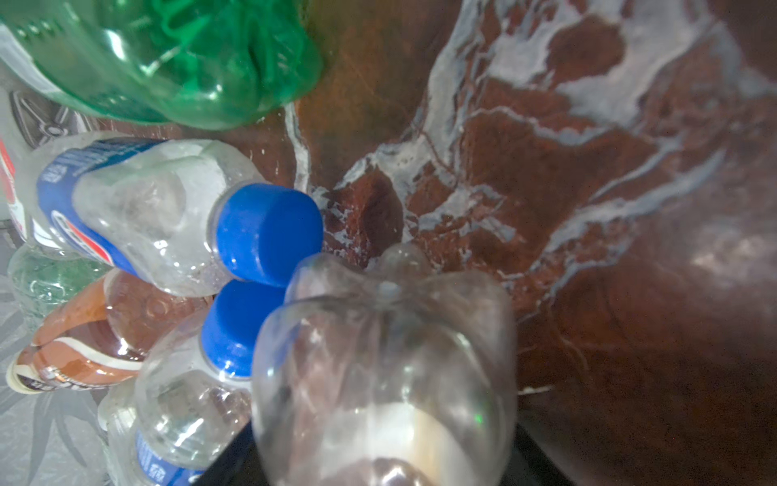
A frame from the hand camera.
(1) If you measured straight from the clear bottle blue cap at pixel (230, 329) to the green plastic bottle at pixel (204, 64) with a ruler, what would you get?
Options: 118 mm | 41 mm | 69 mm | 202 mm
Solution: 69 mm
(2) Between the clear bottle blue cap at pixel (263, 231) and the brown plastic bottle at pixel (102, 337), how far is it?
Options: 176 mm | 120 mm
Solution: 120 mm
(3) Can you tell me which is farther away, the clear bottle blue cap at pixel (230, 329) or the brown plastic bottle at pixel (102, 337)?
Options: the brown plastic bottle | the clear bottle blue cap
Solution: the brown plastic bottle
